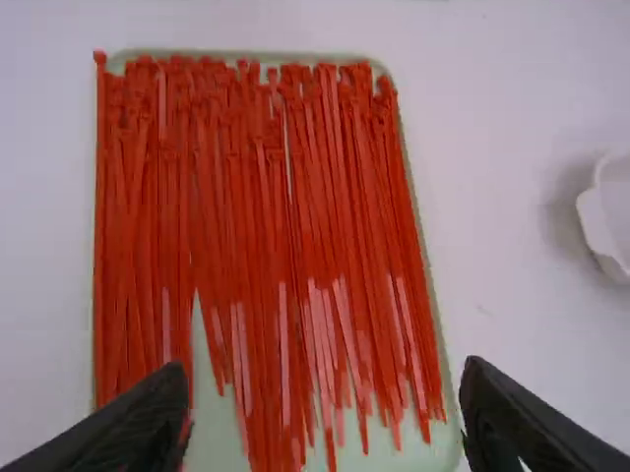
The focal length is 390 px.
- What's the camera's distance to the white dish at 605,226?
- 33.6 cm
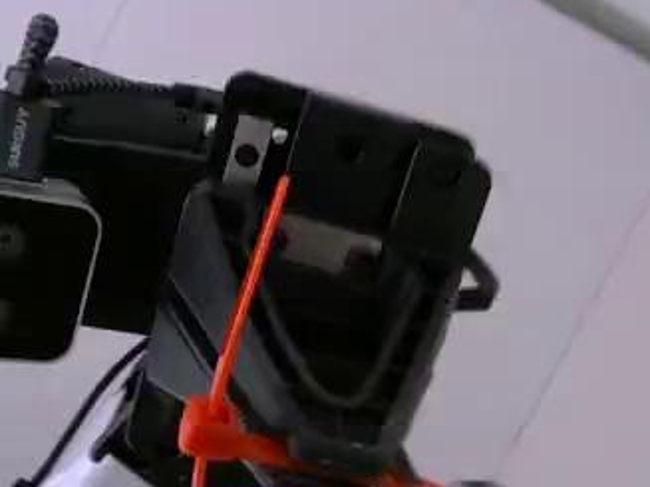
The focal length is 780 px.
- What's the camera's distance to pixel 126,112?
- 24.3 cm
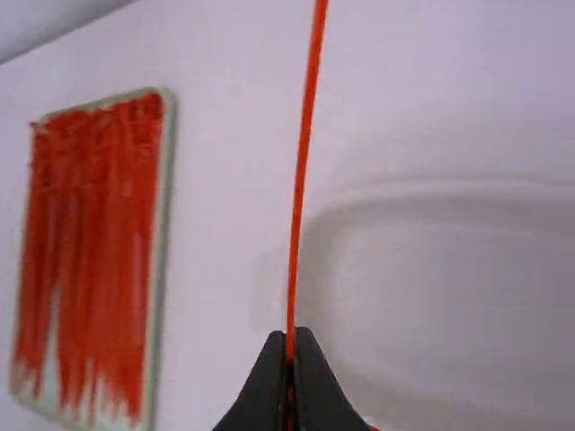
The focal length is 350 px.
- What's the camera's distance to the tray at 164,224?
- 35.0 cm
